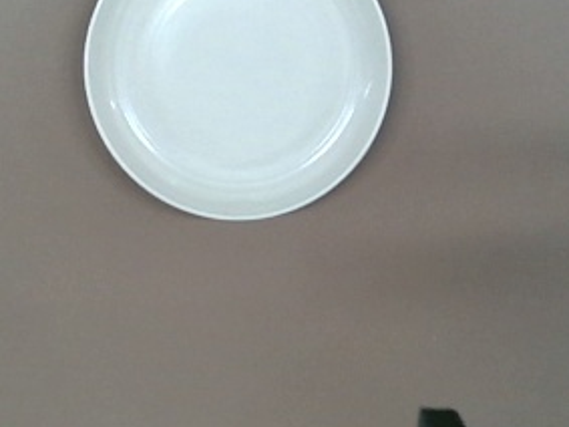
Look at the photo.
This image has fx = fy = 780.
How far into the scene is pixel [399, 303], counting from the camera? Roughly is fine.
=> Roughly 57 centimeters
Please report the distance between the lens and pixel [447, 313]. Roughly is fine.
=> Roughly 57 centimeters
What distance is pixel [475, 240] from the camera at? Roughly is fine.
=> Roughly 56 centimeters
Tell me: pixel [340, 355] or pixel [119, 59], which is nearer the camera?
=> Pixel [119, 59]
